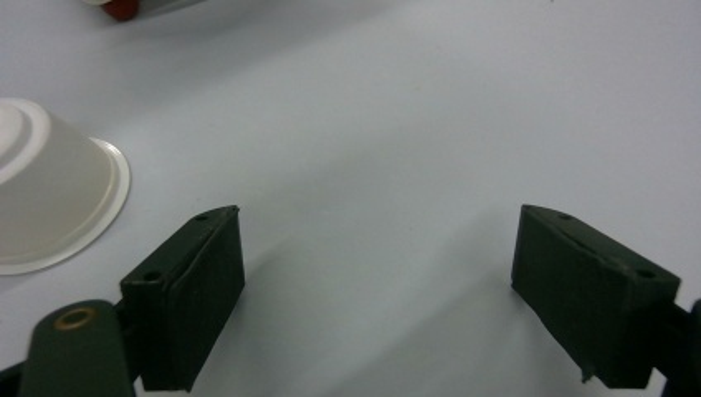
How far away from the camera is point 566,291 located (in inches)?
2.84

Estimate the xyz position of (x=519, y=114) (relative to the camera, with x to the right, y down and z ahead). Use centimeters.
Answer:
(6.7, -3.3, 14.2)

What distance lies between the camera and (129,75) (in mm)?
153

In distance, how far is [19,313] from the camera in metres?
0.10

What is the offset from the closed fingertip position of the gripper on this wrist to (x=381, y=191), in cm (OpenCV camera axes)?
(0.1, -1.0, 0.9)

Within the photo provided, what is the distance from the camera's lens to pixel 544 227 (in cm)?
7.8

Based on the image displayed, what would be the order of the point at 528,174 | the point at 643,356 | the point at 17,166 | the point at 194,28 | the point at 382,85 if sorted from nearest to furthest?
the point at 643,356 < the point at 17,166 < the point at 528,174 < the point at 382,85 < the point at 194,28

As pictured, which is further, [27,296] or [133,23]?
[133,23]

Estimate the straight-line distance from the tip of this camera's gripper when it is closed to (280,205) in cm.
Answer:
3.4

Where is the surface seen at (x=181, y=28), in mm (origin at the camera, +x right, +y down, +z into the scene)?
(-81, -81, 171)

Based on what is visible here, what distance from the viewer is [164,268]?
0.06 metres

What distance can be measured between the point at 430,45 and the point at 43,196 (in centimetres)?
15.5

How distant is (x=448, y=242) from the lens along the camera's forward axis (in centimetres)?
11.2

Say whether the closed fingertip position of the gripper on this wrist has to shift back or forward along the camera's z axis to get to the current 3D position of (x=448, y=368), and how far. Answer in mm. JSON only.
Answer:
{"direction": "back", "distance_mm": 21}

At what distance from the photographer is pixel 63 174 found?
4.00 inches

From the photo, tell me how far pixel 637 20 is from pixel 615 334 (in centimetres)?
18.7

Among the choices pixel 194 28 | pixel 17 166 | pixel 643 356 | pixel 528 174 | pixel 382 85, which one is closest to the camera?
pixel 643 356

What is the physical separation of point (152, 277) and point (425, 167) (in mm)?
93

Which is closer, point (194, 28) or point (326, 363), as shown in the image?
point (326, 363)

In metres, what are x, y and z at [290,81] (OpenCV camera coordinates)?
(-0.026, -0.049, 0.151)

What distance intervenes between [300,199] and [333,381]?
0.06 meters

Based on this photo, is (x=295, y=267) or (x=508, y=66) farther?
(x=508, y=66)

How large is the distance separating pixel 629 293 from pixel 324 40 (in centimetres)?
15.1

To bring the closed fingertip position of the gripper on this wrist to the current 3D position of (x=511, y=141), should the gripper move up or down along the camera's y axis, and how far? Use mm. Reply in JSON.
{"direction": "up", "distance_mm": 29}

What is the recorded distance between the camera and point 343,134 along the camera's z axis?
0.444ft

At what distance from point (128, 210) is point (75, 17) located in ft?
0.41

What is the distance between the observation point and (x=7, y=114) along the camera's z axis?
9.7cm
